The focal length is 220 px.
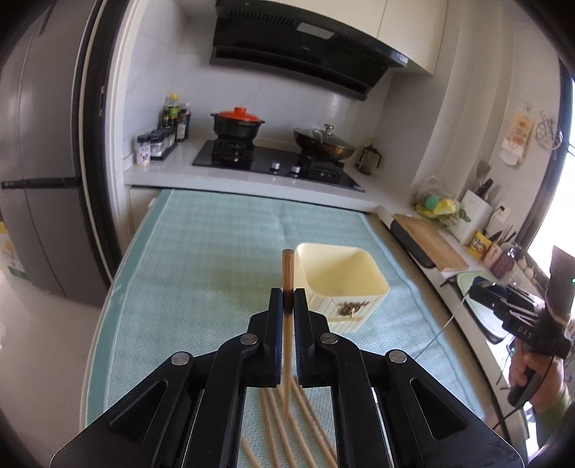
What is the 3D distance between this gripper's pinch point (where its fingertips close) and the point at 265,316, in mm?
34

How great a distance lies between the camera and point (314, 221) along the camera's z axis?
75.2 centimetres

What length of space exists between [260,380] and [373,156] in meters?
1.396

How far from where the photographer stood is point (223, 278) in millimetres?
458

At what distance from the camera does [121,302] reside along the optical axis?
0.327 m

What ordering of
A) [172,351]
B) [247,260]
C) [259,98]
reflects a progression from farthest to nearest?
[259,98] > [247,260] > [172,351]

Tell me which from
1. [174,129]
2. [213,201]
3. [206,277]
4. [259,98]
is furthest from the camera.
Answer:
[259,98]

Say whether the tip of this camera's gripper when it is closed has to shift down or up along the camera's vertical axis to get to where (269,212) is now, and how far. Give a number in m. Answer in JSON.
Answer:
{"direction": "up", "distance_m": 0.119}

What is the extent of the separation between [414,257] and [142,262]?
809 millimetres

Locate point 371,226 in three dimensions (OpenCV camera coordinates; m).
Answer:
(0.334, -0.045, 0.828)

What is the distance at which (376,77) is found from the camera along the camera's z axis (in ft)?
2.951

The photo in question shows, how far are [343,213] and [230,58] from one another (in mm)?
937

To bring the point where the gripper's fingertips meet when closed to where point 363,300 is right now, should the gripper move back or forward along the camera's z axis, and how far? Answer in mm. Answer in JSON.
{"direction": "forward", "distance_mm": 209}

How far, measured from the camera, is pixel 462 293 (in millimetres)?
491

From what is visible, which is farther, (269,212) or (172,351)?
(269,212)

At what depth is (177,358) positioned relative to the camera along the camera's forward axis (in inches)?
2.56

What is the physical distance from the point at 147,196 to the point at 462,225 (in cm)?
138.8

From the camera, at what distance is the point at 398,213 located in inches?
32.00

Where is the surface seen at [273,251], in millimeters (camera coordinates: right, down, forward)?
(-32, 34, 574)

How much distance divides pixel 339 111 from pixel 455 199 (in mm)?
835

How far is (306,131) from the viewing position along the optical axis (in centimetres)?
96.2

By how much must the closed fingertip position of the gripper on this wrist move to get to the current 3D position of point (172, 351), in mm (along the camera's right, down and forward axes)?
(-185, 149, 165)

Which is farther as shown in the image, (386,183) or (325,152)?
(386,183)

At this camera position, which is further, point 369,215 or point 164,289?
point 369,215

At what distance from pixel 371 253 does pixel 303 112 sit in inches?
36.18

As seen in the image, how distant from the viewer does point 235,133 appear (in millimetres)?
854

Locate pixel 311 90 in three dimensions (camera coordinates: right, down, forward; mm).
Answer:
(147, -847, 1065)
